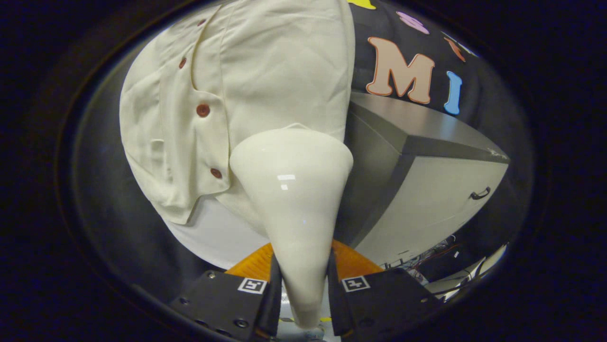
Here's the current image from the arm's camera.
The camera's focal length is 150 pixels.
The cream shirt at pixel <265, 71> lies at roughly 8.6 cm from the camera.
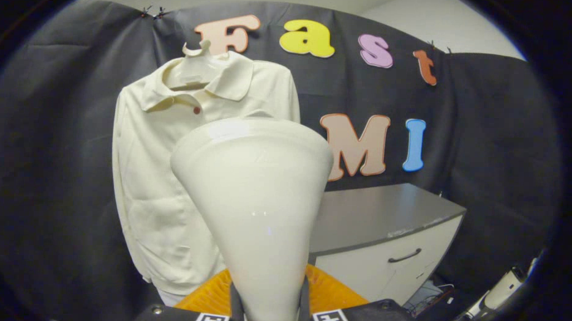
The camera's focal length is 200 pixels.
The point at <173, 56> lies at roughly 59.0 cm from the camera.
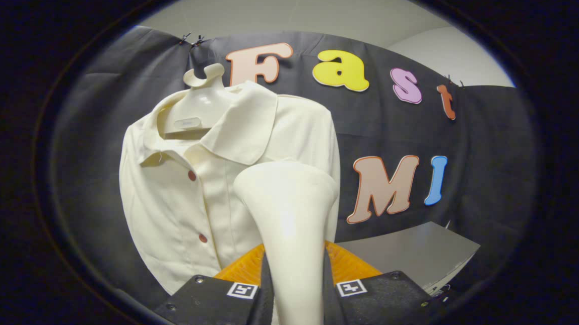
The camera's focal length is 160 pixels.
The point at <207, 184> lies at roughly 17.4 cm from the camera.
